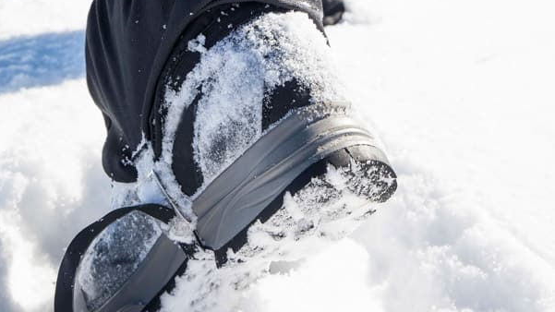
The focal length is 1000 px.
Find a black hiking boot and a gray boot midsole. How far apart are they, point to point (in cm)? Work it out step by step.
Black hiking boot: pixel (227, 183), depth ≈ 61.9 cm
Gray boot midsole: pixel (272, 172), depth ≈ 60.1 cm
Difference across the image ≈ 2.9 cm
Depth difference = 61.9 - 60.1 = 1.8 cm
Total distance = sqrt(difference across the image^2 + depth difference^2) = sqrt(2.9^2 + 1.8^2) = 3.4 cm
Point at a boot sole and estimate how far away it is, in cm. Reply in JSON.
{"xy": [253, 227], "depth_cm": 60.8}
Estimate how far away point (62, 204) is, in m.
0.893
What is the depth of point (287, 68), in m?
0.629
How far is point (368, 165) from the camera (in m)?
0.595
